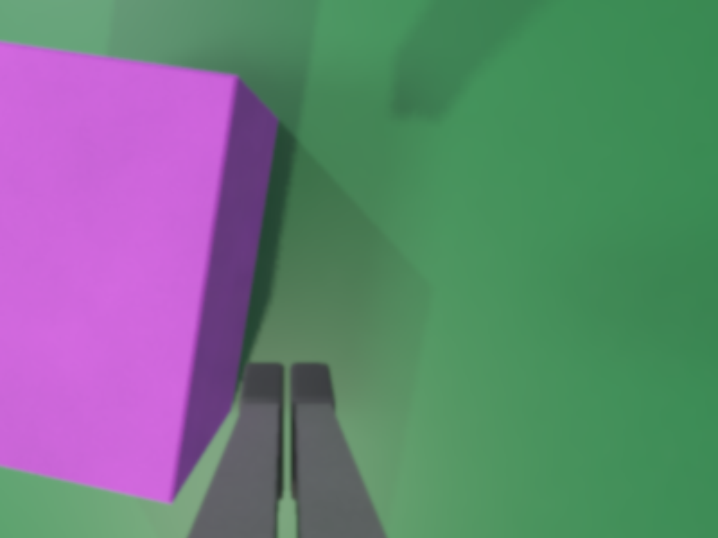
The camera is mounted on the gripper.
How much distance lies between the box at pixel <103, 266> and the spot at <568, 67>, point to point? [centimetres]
16 cm

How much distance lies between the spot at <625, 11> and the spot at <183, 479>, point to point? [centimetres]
19 cm

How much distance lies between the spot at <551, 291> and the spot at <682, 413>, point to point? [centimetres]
6 cm

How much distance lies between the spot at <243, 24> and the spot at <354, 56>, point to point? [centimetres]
4 cm

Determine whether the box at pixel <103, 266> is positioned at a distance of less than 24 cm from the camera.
yes

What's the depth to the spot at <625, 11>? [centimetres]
21 cm

